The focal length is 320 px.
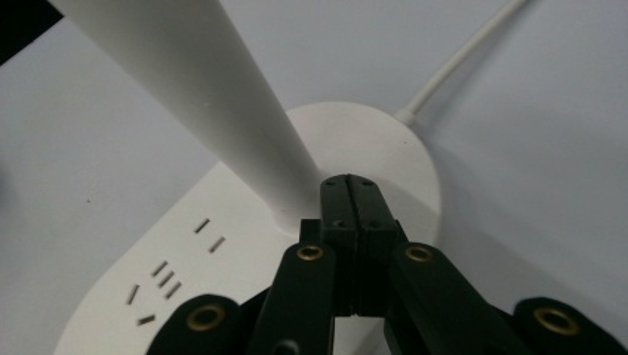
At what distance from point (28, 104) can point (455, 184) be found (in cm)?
38.1

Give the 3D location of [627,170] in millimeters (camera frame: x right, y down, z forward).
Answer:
(122, -3, 124)

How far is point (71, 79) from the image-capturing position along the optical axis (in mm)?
301

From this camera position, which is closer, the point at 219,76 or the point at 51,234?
the point at 219,76

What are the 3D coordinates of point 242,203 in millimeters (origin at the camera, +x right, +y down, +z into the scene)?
(-29, 10, 135)

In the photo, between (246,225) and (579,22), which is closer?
(246,225)

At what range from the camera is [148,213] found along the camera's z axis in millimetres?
191

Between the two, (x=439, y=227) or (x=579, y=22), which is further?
(x=579, y=22)

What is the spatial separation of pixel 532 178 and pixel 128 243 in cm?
21.0

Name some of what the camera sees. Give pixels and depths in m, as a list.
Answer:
- stem [214, 95]: 0.064 m

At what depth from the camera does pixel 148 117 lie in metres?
0.235

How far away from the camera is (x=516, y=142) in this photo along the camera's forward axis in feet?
0.465

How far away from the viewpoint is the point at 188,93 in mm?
62

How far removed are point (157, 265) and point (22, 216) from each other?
0.172 m

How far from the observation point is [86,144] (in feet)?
0.804

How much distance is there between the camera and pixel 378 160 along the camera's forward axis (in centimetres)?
12.5

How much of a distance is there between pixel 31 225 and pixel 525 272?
29.3cm

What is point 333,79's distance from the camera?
193 mm
